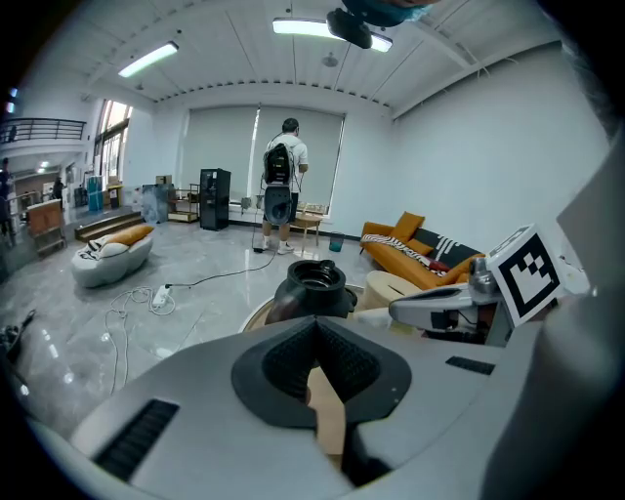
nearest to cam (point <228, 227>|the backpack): backpack
